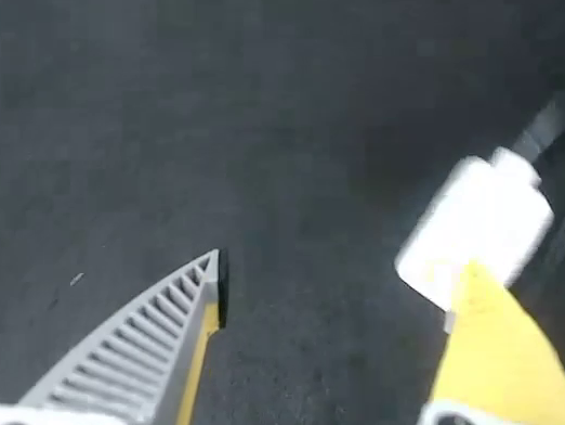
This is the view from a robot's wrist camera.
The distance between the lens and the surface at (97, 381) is 8.4 cm.
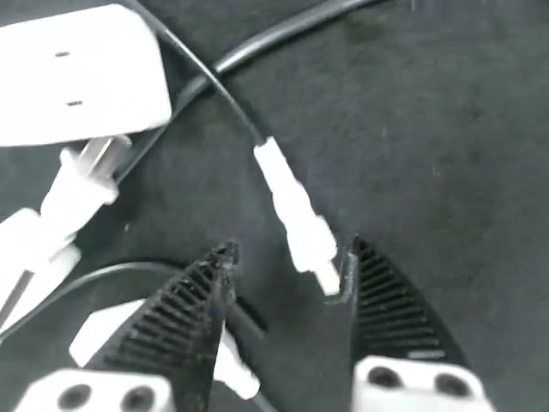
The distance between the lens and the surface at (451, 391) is 7.4 cm.
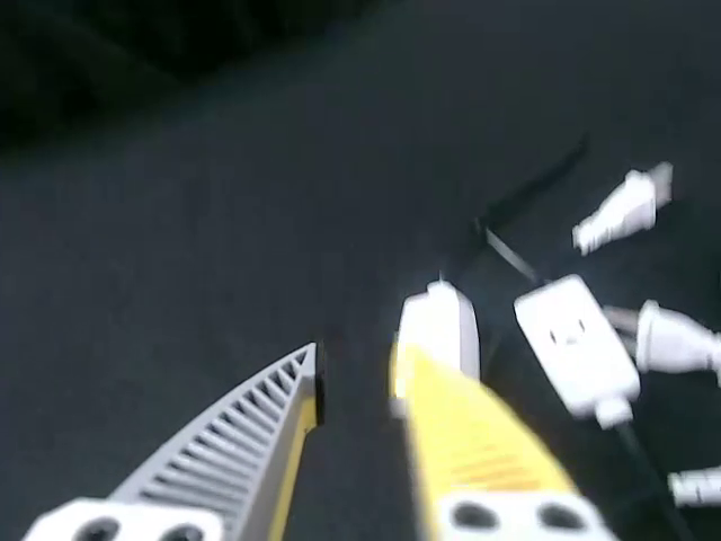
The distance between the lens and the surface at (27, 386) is 27.2 cm.
